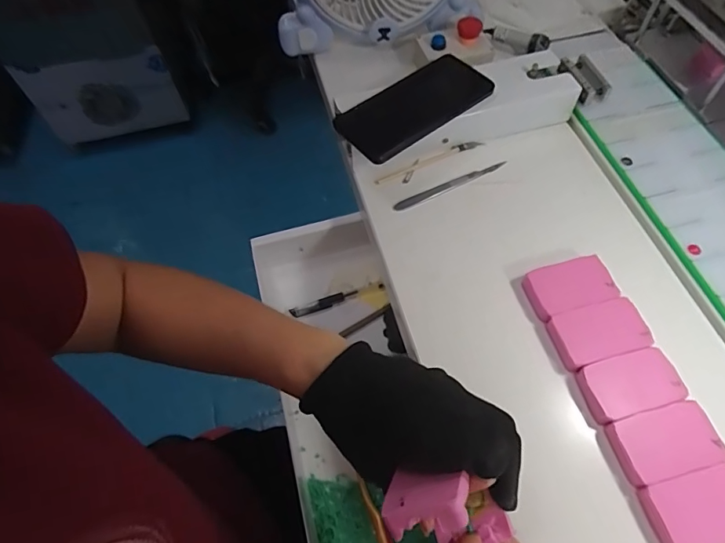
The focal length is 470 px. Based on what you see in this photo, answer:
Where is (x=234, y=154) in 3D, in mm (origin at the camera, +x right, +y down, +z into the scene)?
(-440, -402, 1602)

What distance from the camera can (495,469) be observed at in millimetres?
240

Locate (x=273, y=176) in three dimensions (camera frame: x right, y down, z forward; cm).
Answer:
(-31.1, -33.0, 163.3)

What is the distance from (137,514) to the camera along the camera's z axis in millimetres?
237

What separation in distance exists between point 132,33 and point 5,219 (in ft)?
4.238

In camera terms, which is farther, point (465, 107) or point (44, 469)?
point (465, 107)

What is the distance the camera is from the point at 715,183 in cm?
46.7

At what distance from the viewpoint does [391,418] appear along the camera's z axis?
30.0cm

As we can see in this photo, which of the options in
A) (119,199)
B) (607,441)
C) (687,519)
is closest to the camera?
(687,519)

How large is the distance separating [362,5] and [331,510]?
596 millimetres

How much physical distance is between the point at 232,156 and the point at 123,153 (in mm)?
365

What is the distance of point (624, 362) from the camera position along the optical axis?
1.224ft

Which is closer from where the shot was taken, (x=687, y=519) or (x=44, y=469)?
(x=44, y=469)

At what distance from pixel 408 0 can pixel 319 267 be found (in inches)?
13.38

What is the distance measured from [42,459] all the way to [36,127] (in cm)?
163.8

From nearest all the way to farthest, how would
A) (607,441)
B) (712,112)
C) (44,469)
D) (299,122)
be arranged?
(44,469) < (607,441) < (712,112) < (299,122)

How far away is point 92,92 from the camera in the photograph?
1.409 meters

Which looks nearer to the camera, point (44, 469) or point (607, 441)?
point (44, 469)

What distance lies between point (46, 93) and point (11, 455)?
155.2 cm

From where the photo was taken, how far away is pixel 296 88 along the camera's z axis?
1555 millimetres

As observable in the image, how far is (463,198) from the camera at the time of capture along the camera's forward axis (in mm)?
486

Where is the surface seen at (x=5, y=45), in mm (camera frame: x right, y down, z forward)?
(-968, -612, 1269)

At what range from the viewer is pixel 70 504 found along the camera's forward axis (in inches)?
8.26
